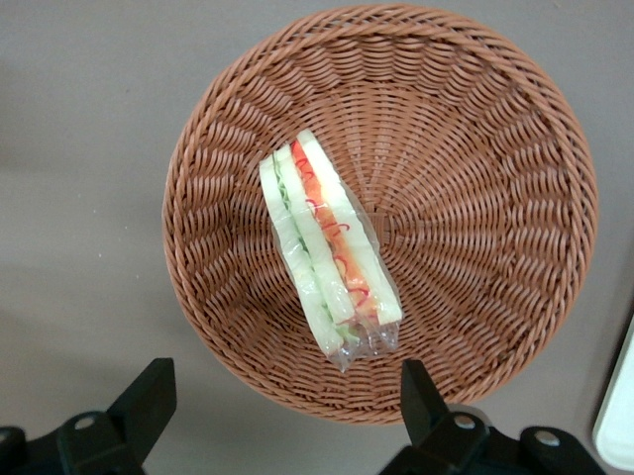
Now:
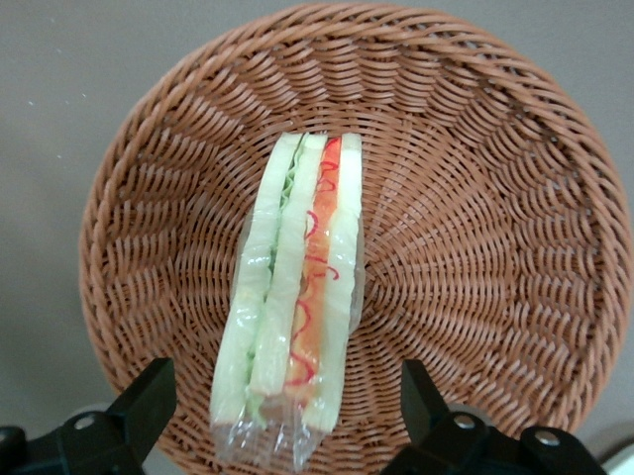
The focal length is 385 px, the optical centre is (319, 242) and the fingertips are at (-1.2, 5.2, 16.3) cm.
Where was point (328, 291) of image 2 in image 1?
[347, 239]
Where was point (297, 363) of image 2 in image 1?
[354, 292]
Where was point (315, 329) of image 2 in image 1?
[352, 265]
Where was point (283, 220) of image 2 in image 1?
[294, 216]
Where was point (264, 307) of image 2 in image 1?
[315, 273]
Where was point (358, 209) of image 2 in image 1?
[336, 177]
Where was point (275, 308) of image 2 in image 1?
[320, 268]
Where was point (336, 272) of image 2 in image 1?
[346, 225]
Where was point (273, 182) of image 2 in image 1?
[273, 197]
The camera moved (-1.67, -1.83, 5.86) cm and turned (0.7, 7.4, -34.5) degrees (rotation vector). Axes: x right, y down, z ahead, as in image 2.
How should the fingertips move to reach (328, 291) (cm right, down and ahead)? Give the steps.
In image 1: (347, 239)
Lens distortion: small
With the camera's turn undone = (347, 239) rotated by (-0.7, -7.4, 34.5) degrees = (296, 245)
Shift in y = 245 - 291 = -46 px
Pixels from centre = 245 - 242 = 3 px
Depth = (focal length × move down - pixels from centre × move ahead) / shift = (385 × (-1.83) - 3 × 5.86) / (-46) = (-704.55 - 17.58) / (-46) = -722.13 / (-46) = 15.7 cm
Right of the camera = (x - centre x) × depth / focal length = (328 - 319) × 15.7 / 385 = 0.4 cm
Down from the camera = (y - centre y) × depth / focal length = (291 - 242) × 15.7 / 385 = 2.0 cm
Offset = (right, down, depth) - fingertips = (0.4, 2.0, 15.7) - (-1.2, 5.2, 16.3) = (1.6, -3.2, -0.6) cm
Between the fingers? no
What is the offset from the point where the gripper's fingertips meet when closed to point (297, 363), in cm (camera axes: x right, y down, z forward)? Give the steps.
In image 1: (354, 292)
Lens distortion: small
With the camera's turn undone = (354, 292) rotated by (-0.7, -7.4, 34.5) degrees = (271, 293)
Shift in y = 293 - 363 = -70 px
Pixels from centre = 293 - 242 = 51 px
Depth = (focal length × move down - pixels from centre × move ahead) / shift = (385 × (-1.83) - 51 × 5.86) / (-70) = (-704.55 - 298.86) / (-70) = -1003.41 / (-70) = 14.3 cm
Right of the camera = (x - centre x) × depth / focal length = (297 - 319) × 14.3 / 385 = -0.8 cm
Down from the camera = (y - centre y) × depth / focal length = (363 - 242) × 14.3 / 385 = 4.5 cm
Offset = (right, down, depth) - fingertips = (-0.8, 4.5, 14.3) - (-1.2, 5.2, 16.3) = (0.4, -0.7, -2.0) cm
Between the fingers? maybe
